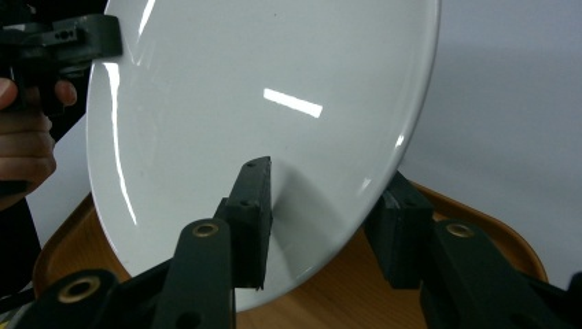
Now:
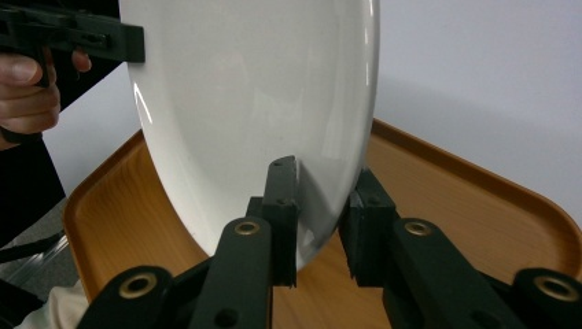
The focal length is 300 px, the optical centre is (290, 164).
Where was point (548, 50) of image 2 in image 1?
[499, 45]
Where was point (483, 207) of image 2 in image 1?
hidden
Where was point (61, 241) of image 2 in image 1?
hidden
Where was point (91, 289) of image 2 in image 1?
out of view
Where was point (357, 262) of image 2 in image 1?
on the gripper
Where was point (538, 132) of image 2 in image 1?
[492, 141]
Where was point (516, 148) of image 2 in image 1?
[470, 163]
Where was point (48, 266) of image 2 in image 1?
hidden
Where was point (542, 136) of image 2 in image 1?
[497, 146]
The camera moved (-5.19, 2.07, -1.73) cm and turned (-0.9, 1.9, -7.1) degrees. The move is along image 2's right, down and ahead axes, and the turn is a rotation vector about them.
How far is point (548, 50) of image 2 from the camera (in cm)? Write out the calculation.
Same point in image 1: (499, 45)
Lens distortion: small
Without the rotation = (499, 45) rotated by (0.9, -1.9, 7.1) degrees = (499, 68)
Shift in x = 499 - 548 = -49 px
Pixels from centre = 499 - 290 = 209 px
Depth = (focal length · move right - pixels from centre · move ahead) / shift = (300 · (-5.19) - 209 · (-1.73)) / (-49) = (-1557 - (-361.57)) / (-49) = -1195.43 / (-49) = 24.4 cm
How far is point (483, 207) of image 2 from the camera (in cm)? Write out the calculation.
Same point in image 1: hidden, so can't triangulate
Depth ≈ 18.9 cm
